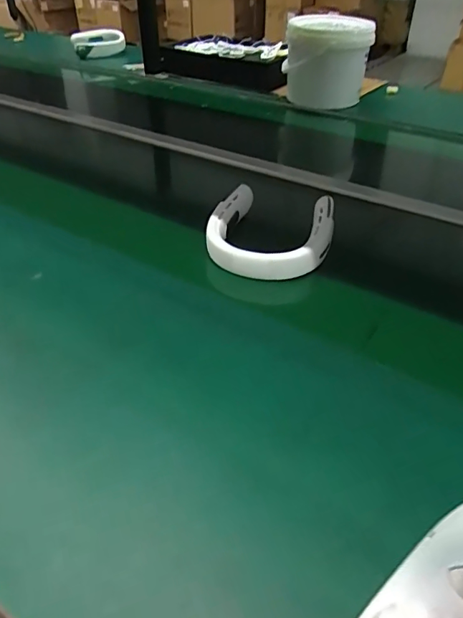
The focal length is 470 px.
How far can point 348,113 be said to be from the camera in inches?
51.90

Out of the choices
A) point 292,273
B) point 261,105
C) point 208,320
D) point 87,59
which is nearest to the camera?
point 208,320

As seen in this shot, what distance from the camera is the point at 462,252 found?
1537 millimetres

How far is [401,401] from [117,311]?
0.356 metres

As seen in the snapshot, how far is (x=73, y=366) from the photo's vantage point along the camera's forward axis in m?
0.538

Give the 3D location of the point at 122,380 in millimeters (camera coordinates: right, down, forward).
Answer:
(-124, 81, 531)

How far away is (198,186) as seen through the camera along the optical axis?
5.814ft

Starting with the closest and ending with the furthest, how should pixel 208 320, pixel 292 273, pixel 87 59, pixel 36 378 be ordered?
pixel 36 378, pixel 208 320, pixel 292 273, pixel 87 59

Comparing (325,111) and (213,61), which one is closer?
(325,111)

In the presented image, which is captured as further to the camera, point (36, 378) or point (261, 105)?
point (261, 105)

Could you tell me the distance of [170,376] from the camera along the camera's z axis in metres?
0.536

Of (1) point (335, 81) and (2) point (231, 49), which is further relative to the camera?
(2) point (231, 49)

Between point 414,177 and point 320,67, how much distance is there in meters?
0.399

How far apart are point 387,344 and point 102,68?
5.864ft

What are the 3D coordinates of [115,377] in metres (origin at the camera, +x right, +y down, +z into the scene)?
(-0.133, 0.078, 0.533)

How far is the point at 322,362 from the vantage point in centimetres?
54.3

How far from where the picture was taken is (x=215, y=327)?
0.583m

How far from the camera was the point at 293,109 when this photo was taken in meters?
1.366

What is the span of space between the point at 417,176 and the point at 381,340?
2.989 ft

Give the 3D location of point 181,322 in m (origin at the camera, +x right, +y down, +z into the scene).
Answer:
(-0.063, 0.017, 0.588)

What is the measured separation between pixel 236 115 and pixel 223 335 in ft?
3.505

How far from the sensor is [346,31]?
1.222 meters

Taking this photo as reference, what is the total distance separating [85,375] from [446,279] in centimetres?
143.0
